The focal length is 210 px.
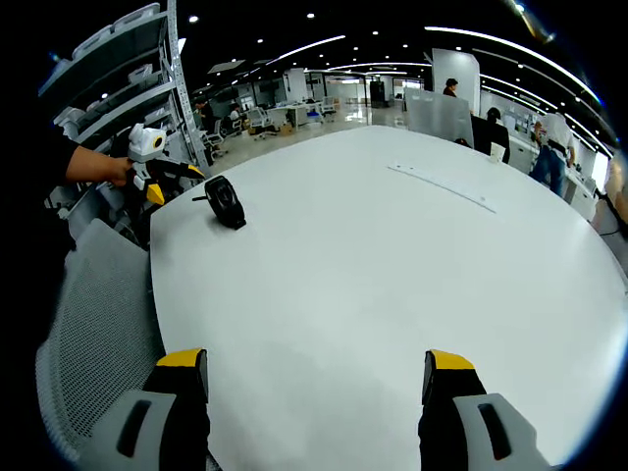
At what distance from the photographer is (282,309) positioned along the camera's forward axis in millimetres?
217

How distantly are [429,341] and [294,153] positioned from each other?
1.983 feet

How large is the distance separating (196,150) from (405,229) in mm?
1292

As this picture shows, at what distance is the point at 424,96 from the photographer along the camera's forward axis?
80.5 cm

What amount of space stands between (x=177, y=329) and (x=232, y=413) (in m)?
0.132

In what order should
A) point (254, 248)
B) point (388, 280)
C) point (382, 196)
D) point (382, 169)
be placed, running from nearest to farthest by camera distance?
point (388, 280) < point (254, 248) < point (382, 196) < point (382, 169)

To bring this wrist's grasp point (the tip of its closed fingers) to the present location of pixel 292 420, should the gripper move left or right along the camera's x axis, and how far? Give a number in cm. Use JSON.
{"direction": "left", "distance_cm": 2.5}

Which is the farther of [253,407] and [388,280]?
[388,280]

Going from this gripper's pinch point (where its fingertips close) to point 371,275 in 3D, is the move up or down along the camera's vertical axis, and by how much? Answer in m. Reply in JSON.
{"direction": "up", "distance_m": 0.032}

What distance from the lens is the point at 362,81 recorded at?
439.2cm

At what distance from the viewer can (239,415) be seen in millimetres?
135

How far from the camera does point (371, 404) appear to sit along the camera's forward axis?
13.6 centimetres

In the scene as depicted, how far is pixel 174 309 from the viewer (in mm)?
229

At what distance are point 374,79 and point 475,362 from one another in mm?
6535

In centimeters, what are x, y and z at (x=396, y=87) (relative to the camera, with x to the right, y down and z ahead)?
(221.9, -449.5, 415.2)

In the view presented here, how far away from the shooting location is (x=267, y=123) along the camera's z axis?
386.8 cm

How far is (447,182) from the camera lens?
14.79 inches

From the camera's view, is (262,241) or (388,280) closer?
(388,280)

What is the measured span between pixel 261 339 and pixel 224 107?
252.98 inches

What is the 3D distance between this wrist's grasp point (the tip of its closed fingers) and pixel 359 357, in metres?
0.067

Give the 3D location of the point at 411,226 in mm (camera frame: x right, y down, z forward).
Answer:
(140, -35, 284)

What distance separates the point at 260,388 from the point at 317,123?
4656mm

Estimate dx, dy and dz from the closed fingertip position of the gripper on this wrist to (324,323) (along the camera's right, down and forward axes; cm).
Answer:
(0.3, 1.2, 7.4)

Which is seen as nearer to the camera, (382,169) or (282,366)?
(282,366)

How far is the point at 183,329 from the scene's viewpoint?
206mm

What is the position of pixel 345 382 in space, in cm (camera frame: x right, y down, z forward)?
(2.5, 11.6, 15.5)

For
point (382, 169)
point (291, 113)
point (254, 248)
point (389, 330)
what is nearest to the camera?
point (389, 330)
